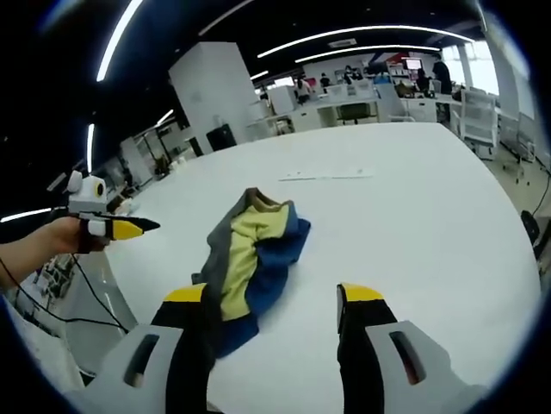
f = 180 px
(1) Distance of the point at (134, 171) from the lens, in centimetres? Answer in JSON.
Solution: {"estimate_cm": 520.1}
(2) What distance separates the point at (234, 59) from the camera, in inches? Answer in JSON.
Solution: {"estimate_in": 103.0}
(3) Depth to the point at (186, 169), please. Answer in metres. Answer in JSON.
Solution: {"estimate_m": 1.347}
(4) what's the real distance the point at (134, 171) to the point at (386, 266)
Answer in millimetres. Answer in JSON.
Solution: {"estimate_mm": 7364}
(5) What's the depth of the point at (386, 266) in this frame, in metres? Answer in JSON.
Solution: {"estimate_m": 0.227}
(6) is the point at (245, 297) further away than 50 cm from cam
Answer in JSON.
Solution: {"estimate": false}
